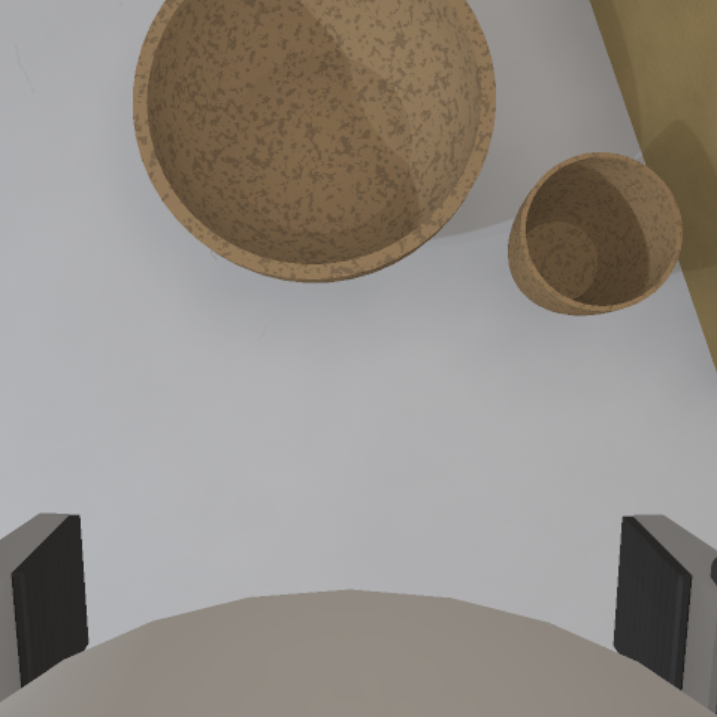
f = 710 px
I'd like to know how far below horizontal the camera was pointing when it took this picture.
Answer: ~87 deg
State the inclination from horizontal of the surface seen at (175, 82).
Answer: ~72 deg
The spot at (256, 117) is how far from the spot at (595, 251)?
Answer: ~13 centimeters
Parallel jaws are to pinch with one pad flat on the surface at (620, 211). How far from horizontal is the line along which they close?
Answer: ~9 deg
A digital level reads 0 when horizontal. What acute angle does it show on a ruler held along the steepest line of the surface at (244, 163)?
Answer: ~0 deg
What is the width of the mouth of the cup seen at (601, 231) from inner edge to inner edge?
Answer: ~4 centimeters
